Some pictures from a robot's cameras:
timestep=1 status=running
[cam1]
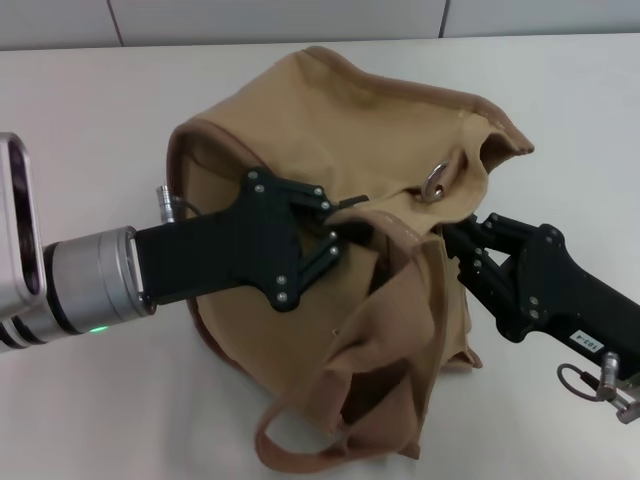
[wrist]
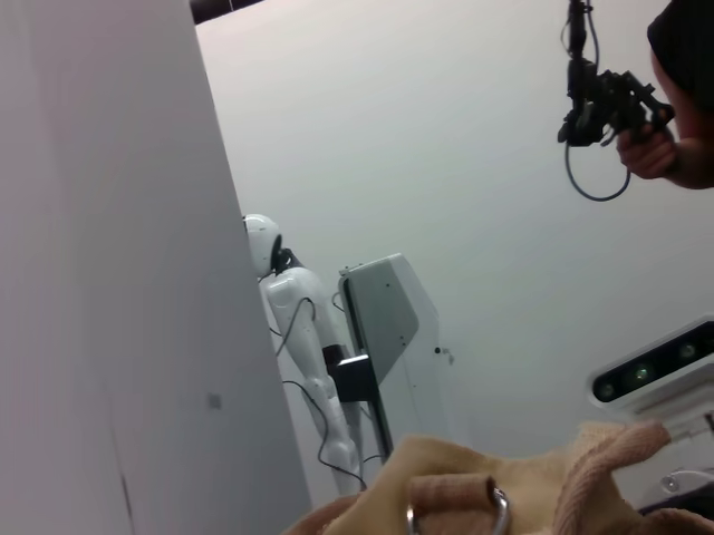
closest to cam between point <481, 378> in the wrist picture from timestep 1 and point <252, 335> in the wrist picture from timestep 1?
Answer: Point <252, 335> in the wrist picture from timestep 1.
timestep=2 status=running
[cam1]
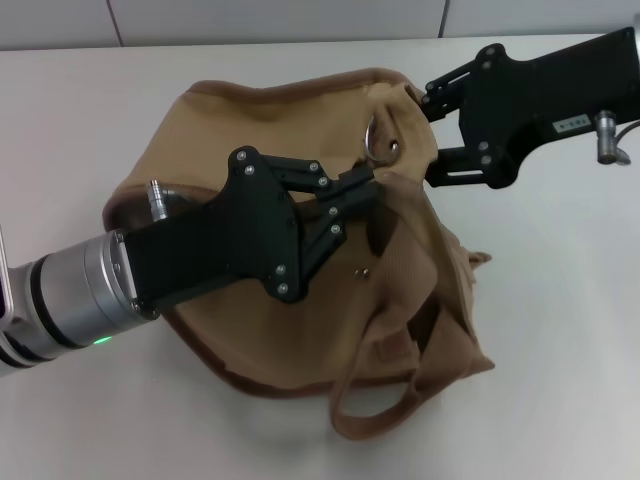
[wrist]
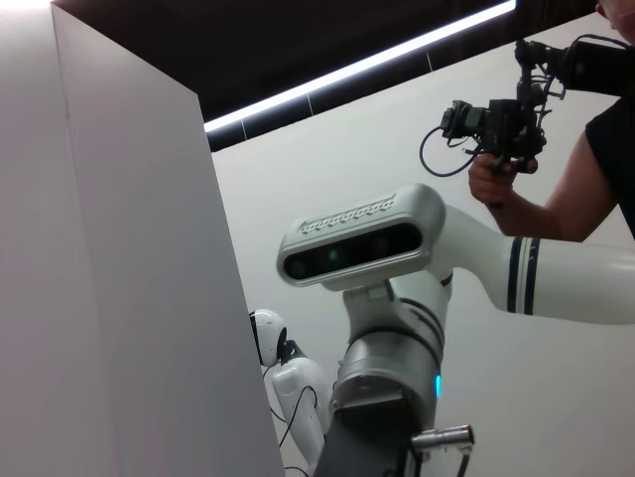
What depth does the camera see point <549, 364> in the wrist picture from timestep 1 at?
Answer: 2.52 meters.
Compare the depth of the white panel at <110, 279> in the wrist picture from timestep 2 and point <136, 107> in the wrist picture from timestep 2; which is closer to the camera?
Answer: The white panel at <110, 279> in the wrist picture from timestep 2.
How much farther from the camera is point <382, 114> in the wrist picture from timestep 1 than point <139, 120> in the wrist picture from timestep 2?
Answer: 1.53 meters.
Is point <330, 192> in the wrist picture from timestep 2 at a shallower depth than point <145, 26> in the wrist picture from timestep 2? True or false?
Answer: True.
